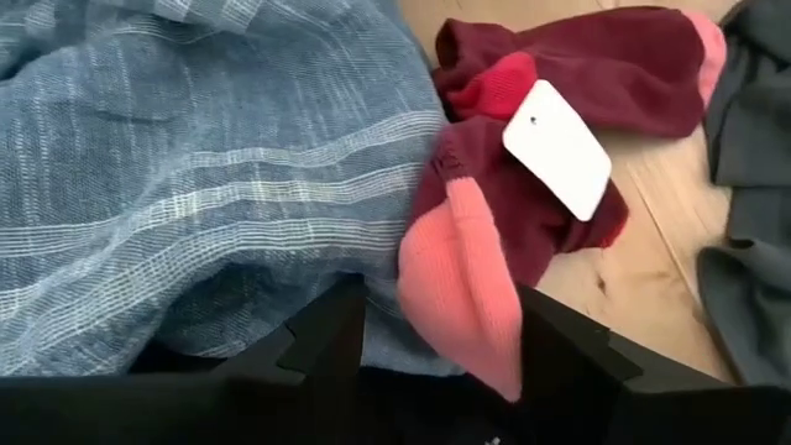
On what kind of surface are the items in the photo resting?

The items are resting on a light wooden surface.

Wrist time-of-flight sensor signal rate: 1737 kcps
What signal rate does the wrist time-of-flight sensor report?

The wrist time-of-flight sensor reports a signal rate of 1737 kcps.

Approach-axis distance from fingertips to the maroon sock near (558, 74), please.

About 89 mm.

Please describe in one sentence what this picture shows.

Maroon socks with pink toes and a white tag lie between a blue striped fabric and a dark grey fabric, with one sock between the black fingers of a gripper.

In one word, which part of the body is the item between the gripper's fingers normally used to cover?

Feet

